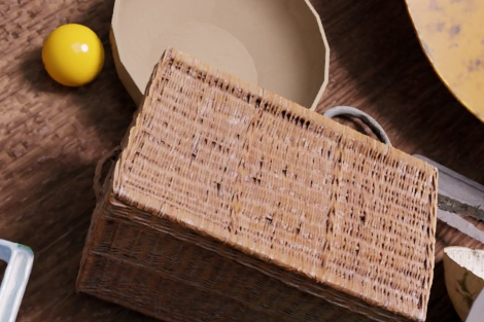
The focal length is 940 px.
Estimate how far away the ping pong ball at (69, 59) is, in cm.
61.4
